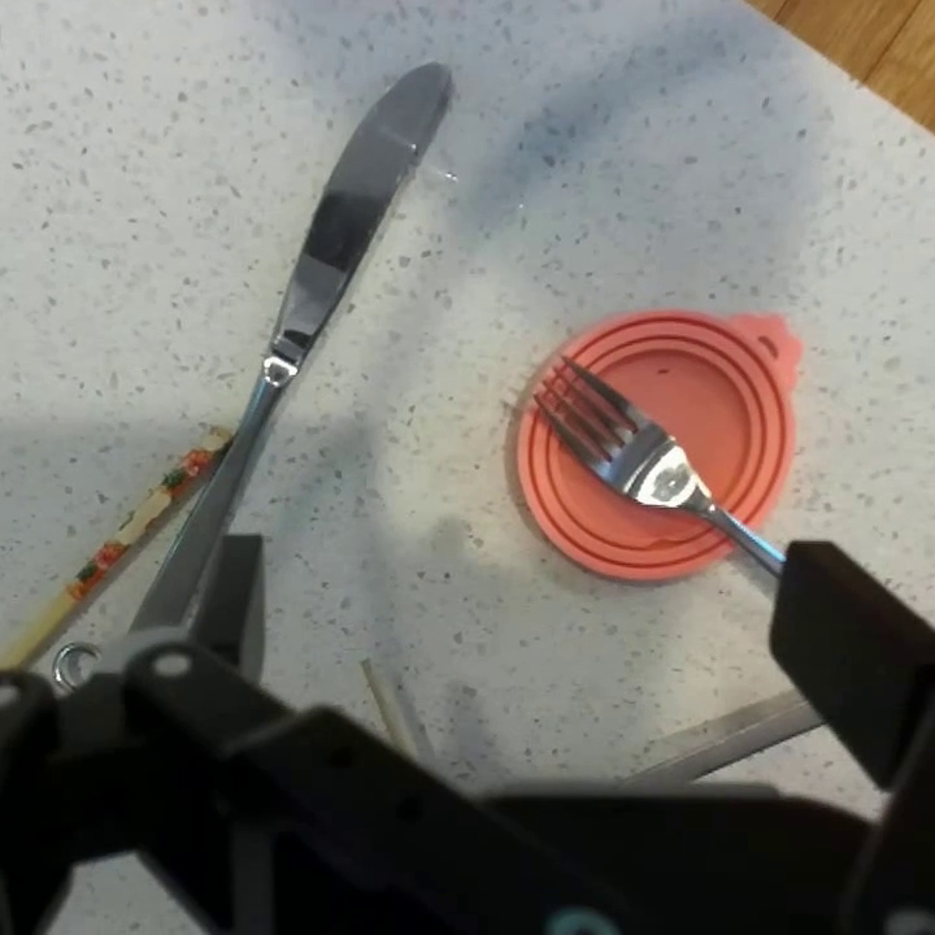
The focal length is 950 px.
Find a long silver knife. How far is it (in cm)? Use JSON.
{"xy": [392, 138], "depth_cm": 29.4}
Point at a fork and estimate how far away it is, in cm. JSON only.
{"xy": [623, 446], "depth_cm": 31.4}
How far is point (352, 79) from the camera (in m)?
0.292
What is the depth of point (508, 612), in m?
0.340
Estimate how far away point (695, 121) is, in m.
0.297
